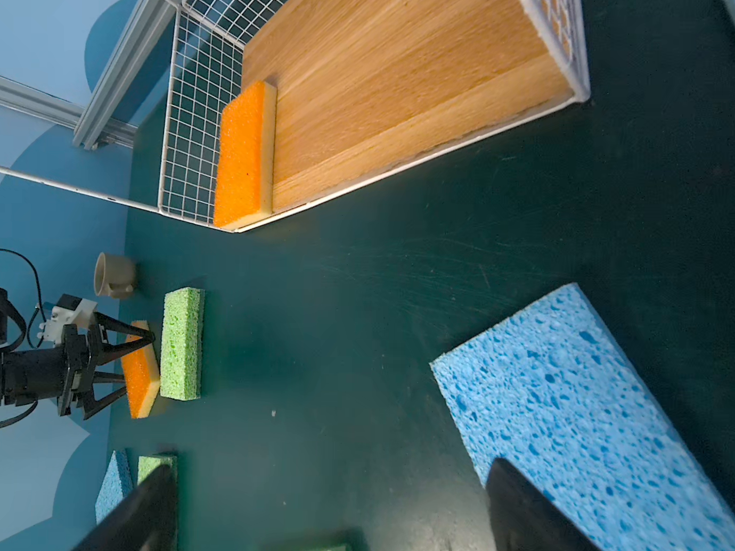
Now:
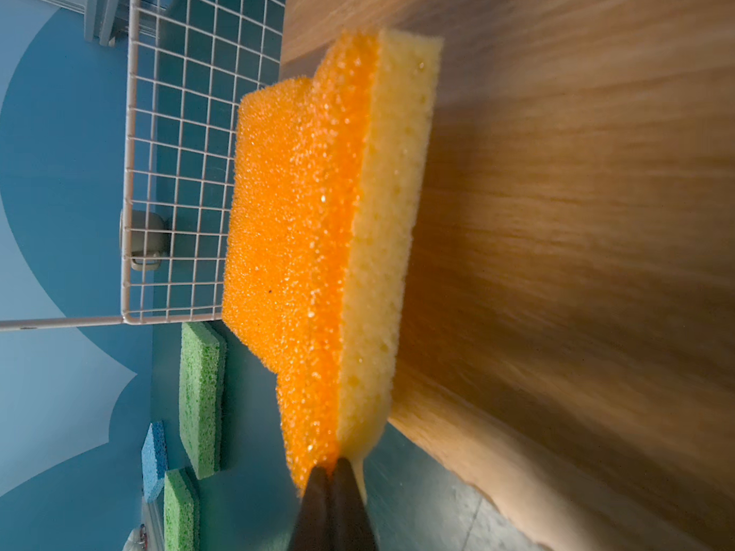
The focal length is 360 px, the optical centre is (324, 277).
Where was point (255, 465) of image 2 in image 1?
[233, 347]
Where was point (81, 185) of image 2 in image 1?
[56, 251]
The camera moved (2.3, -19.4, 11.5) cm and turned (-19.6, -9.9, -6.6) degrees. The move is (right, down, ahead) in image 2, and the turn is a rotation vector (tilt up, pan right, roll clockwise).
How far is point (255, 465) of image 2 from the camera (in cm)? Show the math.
Match in image 1: (233, 347)
Lens distortion: small, but non-square pixels can throw off triangulation
Depth ~ 25.7 cm
